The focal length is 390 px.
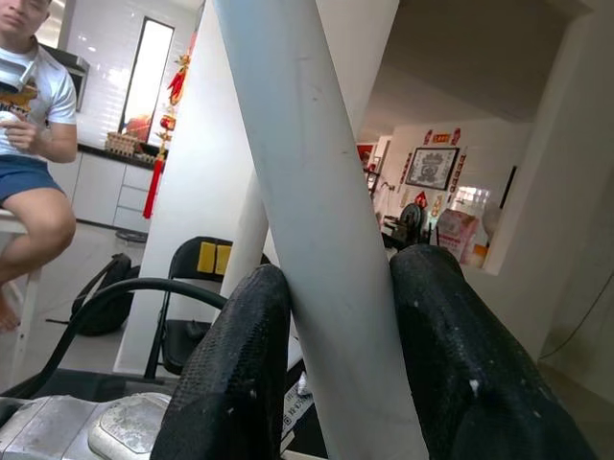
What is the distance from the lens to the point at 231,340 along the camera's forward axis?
0.066 metres

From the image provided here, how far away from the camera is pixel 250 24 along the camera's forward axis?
0.091 metres

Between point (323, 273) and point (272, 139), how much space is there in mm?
34

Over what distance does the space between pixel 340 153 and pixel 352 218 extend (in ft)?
0.051

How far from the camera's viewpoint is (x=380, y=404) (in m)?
0.087

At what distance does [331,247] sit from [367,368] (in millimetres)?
28

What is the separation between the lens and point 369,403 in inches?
3.44

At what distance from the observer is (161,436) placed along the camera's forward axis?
60 millimetres

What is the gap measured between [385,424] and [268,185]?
61 millimetres

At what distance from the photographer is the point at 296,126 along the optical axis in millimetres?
89

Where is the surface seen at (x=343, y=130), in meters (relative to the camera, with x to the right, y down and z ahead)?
(0.009, -0.023, 0.094)

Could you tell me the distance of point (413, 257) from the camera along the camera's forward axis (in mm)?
86

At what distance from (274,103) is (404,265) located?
4.8cm

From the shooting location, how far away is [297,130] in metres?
0.089

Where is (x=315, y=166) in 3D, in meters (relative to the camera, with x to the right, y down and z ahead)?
(0.002, -0.014, 0.088)

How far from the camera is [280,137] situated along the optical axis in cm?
9.0

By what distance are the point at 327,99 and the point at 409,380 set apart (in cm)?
6.5

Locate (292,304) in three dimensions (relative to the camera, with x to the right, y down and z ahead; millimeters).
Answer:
(-4, 19, 93)
